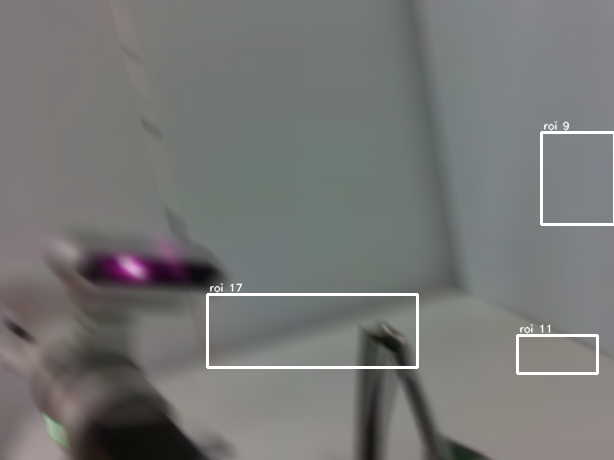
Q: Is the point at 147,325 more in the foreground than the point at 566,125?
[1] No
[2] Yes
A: 1
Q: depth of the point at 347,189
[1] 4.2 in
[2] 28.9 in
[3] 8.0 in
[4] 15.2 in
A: 2
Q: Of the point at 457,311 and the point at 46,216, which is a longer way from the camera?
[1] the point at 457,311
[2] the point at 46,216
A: 1
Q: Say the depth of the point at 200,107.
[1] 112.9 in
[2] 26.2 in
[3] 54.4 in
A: 2
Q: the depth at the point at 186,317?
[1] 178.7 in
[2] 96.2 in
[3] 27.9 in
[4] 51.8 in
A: 3
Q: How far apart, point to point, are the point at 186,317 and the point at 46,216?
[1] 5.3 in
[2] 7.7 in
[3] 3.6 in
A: 2
